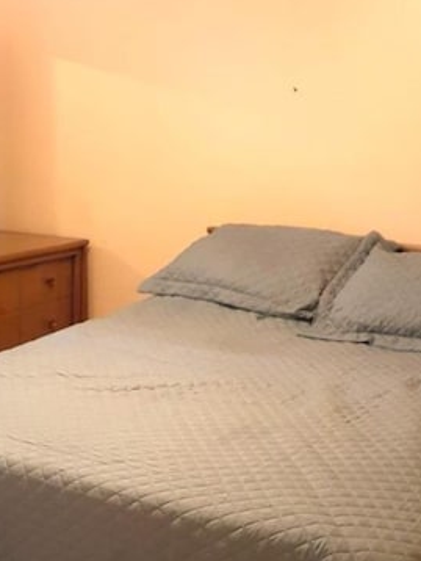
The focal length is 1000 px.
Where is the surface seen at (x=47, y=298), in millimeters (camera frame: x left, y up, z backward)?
(629, -71, -3845)

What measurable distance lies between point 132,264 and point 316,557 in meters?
2.41

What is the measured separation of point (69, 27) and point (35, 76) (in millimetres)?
248

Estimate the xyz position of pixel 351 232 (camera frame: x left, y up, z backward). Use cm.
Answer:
(-48, 16, -349)

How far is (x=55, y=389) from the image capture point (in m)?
2.37

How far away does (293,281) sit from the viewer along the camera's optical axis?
10.4 ft

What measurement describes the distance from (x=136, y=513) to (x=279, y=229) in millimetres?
1785

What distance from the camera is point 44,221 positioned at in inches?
162

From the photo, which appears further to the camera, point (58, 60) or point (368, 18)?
point (58, 60)

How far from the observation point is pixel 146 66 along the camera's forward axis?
378cm

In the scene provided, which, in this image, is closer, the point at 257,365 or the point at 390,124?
the point at 257,365

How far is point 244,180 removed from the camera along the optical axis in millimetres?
3653

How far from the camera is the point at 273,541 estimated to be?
1.67 m

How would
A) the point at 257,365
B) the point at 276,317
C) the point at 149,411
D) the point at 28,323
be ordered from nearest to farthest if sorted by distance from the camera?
the point at 149,411 < the point at 257,365 < the point at 276,317 < the point at 28,323

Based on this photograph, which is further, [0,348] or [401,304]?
[0,348]

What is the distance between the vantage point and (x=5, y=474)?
76.1 inches

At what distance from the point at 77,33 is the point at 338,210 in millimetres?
1258

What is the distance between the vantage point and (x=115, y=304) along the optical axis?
13.1ft

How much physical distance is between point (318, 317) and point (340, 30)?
3.28 ft

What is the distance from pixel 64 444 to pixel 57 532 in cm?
21

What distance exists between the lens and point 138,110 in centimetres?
382

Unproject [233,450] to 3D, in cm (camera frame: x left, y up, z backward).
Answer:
(-5, -35, -202)

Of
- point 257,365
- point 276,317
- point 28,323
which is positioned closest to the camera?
point 257,365
